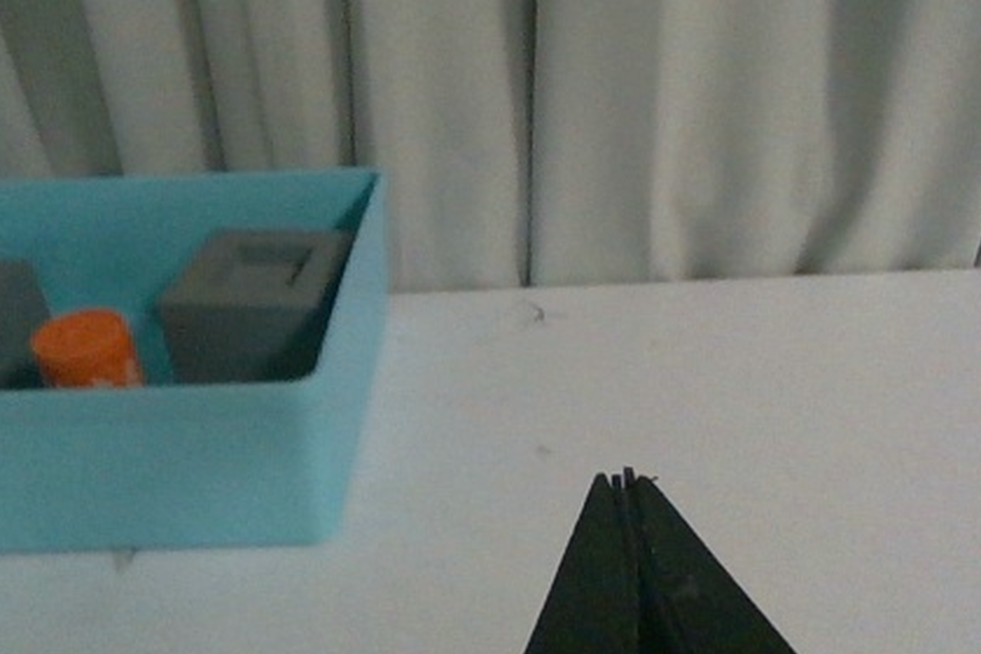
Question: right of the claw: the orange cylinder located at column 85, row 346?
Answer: Nope.

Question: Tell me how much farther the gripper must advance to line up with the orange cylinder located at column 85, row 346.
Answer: 307 millimeters.

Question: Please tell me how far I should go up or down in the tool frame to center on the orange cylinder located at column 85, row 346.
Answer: Down: 187 millimeters.

